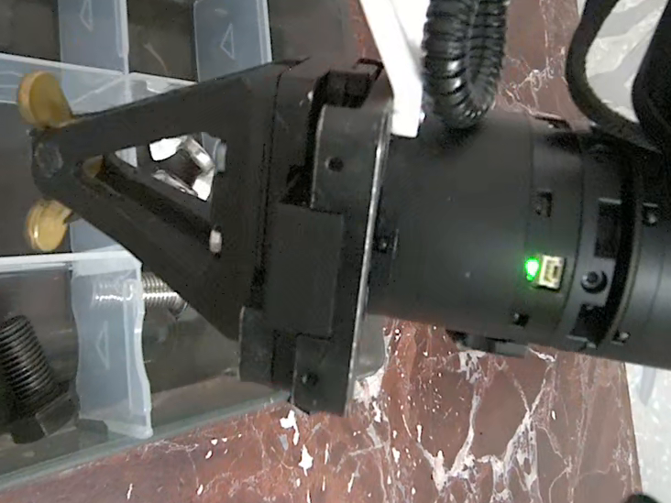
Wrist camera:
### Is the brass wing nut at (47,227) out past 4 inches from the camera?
Yes.

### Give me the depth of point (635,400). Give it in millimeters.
773 millimeters.

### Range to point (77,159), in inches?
6.7 inches.

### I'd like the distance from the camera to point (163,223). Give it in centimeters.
16.9 centimeters.

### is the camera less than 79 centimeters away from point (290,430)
Yes.

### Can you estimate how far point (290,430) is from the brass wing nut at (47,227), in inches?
7.8 inches.

